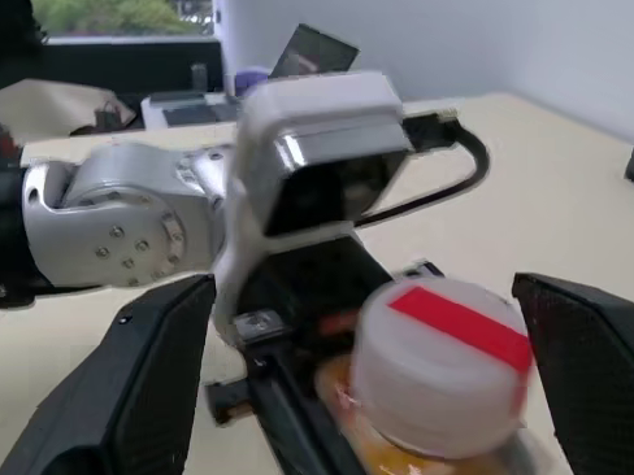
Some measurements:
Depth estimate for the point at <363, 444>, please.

11.7 centimetres

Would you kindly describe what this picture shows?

A silver robot arm reaches over a pale table beside a container with a white, red-striped lid, while two black gripper fingers frame the view from either side.

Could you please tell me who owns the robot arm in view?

I'm sorry, but the photo doesn't show who owns it.

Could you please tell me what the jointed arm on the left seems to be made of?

It seems to be made mostly of silvery metal.

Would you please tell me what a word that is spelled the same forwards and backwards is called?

Such a word is called a palindrome.

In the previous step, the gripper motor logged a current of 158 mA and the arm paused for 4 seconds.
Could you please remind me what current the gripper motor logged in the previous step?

The gripper motor logged a current of 158 mA.

